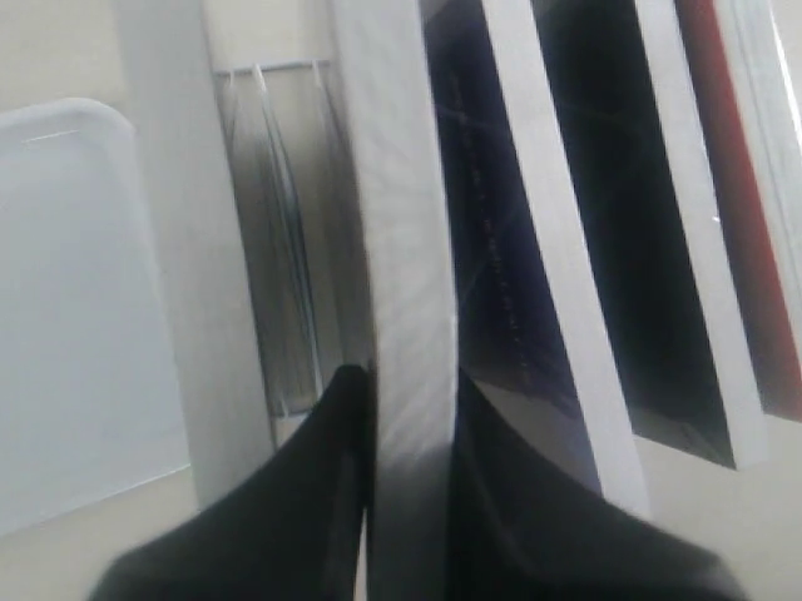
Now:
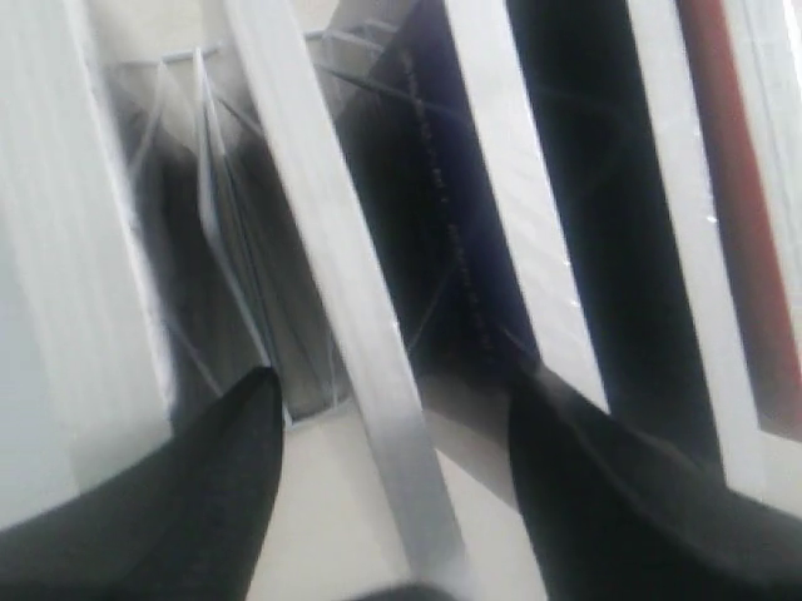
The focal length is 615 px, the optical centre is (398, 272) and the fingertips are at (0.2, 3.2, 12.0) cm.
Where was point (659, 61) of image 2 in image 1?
[669, 85]
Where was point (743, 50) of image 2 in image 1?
[741, 81]
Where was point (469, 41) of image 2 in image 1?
[508, 68]
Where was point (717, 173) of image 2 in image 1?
[721, 181]
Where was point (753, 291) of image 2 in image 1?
[755, 285]
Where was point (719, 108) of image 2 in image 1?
[721, 127]
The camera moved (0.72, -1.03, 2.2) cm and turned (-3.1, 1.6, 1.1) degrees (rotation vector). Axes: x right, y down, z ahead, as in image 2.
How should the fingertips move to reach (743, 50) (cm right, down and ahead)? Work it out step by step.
In image 1: (741, 81)
Lens distortion: small
Without the rotation = (741, 81) rotated by (3.1, -1.6, -1.1) degrees = (721, 41)
Parallax in x = 721 - 743 = -22 px
Pixels from centre = 721 - 398 = 323 px
Depth = (focal length · move right - pixels from centre · move ahead) / parallax = (615 · 0.72 - 323 · 2.2) / (-22) = (442.8 - 710.6) / (-22) = -267.8 / (-22) = 12.2 cm
Right of the camera = (x - centre x) · depth / focal length = (743 - 398) · 12.2 / 615 = 6.8 cm
Down from the camera = (y - centre y) · depth / focal length = (50 - 272) · 12.2 / 615 = -4.4 cm
Offset = (right, down, depth) - fingertips = (6.8, -4.4, 12.2) - (0.2, 3.2, 12.0) = (6.6, -7.6, 0.2) cm
Would closing now pinch that exact spot? no
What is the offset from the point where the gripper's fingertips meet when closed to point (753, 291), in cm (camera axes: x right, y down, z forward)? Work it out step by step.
In image 1: (755, 285)
Lens distortion: small
Without the rotation = (755, 285) rotated by (3.1, -1.6, -1.1) degrees = (732, 245)
Parallax in y = 245 - 291 = -46 px
Pixels from centre = 245 - 272 = -27 px
Depth = (focal length · move down - pixels from centre · move ahead) / parallax = (615 · (-1.03) - (-27) · 2.2) / (-46) = (-633.45 - (-59.4)) / (-46) = -574.05 / (-46) = 12.5 cm
Right of the camera = (x - centre x) · depth / focal length = (753 - 398) · 12.5 / 615 = 7.2 cm
Down from the camera = (y - centre y) · depth / focal length = (291 - 272) · 12.5 / 615 = 0.4 cm
Offset = (right, down, depth) - fingertips = (7.2, 0.4, 12.5) - (0.2, 3.2, 12.0) = (7.0, -2.8, 0.5) cm
Would closing now pinch that exact spot? no
